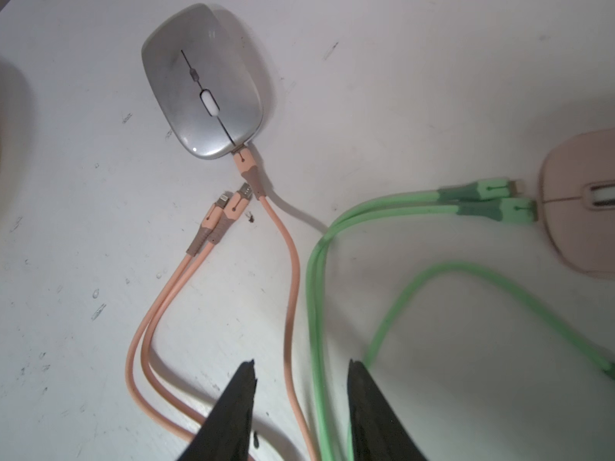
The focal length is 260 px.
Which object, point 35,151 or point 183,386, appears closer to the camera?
point 183,386

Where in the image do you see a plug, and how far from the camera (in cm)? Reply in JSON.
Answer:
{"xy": [244, 161], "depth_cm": 15.0}

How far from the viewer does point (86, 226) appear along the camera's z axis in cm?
17.0

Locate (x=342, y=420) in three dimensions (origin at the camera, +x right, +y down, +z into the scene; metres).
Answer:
(0.016, 0.084, 0.124)

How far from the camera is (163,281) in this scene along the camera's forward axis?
15.3cm

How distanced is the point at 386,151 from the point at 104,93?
8.19 inches

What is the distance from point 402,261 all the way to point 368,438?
0.079 metres

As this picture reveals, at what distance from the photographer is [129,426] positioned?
14.1cm

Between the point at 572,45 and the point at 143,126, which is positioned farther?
the point at 143,126

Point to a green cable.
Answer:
(317, 279)

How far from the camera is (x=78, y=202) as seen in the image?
0.174m

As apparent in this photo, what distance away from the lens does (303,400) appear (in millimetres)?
129

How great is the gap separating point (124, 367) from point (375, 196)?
0.169m

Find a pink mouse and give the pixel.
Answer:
(612,215)

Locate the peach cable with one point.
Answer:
[295,281]

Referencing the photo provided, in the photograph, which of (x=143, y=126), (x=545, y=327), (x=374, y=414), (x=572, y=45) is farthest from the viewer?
(x=143, y=126)

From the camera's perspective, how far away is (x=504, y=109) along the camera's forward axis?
138 mm

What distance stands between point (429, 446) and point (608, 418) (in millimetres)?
71

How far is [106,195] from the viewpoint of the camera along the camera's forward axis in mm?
171

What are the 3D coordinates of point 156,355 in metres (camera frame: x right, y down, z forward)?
(-0.086, 0.066, 0.145)

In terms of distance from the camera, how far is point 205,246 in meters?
0.151

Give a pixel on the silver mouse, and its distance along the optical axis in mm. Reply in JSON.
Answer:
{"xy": [205, 83], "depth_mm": 148}
